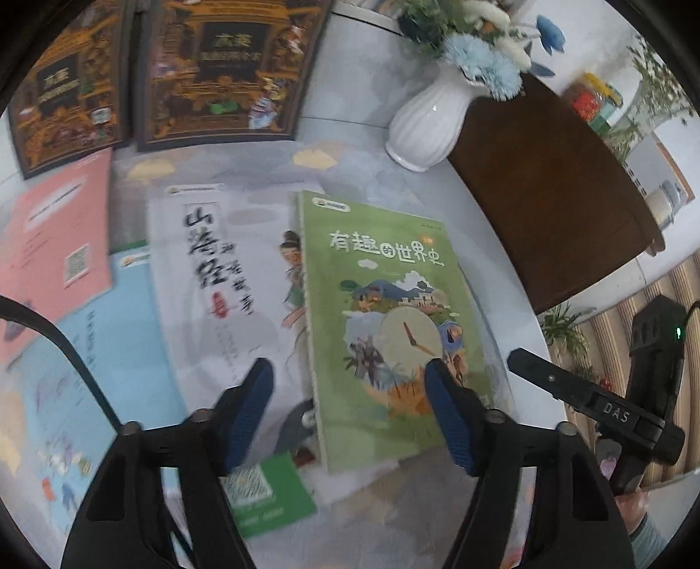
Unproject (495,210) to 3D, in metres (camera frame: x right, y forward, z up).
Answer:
(0.238, 0.370, 0.131)

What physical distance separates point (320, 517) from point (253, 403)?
0.124 m

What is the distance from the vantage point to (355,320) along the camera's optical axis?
0.630 ft

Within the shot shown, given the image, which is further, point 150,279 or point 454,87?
point 454,87

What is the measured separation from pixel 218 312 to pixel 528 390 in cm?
33.6

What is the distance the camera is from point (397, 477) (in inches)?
6.48

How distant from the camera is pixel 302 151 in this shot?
11.37 inches

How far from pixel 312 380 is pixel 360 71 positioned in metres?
0.386

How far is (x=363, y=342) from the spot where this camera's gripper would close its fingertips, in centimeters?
5.7

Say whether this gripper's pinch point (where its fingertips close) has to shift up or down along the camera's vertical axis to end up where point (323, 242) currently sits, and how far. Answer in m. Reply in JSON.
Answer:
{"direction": "up", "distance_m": 0.074}

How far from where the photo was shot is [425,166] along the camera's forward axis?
0.346 meters

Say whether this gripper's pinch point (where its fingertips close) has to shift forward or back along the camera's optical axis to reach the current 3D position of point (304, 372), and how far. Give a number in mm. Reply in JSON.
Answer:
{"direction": "forward", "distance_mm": 37}

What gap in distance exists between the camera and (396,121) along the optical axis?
0.315 m

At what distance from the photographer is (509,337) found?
0.281m

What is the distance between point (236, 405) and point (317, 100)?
15.38 inches

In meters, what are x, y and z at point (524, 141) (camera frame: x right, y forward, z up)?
(0.265, 0.288, 0.225)

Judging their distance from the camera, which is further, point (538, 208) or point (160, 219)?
point (538, 208)

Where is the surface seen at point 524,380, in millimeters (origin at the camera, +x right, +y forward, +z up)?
(214, 260, -106)

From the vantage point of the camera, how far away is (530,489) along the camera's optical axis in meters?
0.196

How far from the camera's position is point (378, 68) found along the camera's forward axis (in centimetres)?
28.4

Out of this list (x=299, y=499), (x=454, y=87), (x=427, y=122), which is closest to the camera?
(x=299, y=499)

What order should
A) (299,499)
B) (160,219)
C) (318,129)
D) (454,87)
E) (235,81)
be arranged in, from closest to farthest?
(299,499) → (160,219) → (235,81) → (454,87) → (318,129)

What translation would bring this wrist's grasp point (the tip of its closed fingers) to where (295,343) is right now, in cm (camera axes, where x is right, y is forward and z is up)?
(-3.3, 4.4, 0.1)

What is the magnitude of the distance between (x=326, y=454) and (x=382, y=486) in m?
0.059

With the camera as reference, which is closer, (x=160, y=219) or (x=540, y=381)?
(x=540, y=381)

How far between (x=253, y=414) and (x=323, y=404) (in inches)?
3.00

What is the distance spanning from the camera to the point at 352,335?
0.185 metres
